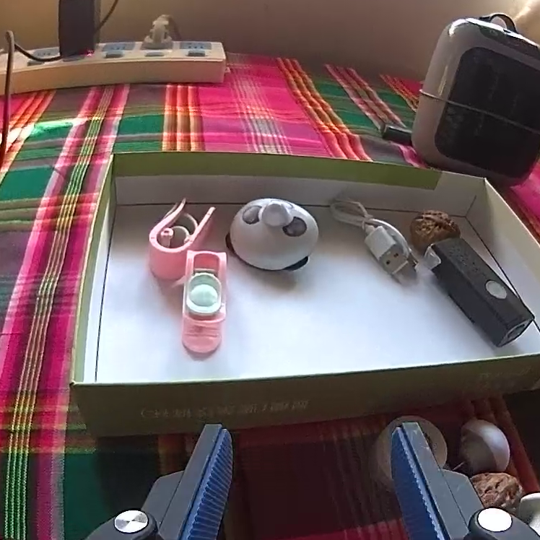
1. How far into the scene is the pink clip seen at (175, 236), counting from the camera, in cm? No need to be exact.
21 centimeters.
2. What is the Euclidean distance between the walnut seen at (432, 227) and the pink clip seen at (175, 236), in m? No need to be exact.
0.14 meters.
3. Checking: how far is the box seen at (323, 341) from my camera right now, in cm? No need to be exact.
20 centimeters.
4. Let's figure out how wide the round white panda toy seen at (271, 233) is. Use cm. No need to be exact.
4 centimeters.
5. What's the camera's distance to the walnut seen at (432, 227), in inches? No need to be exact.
10 inches.
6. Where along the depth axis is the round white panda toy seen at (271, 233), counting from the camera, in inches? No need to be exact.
8 inches.
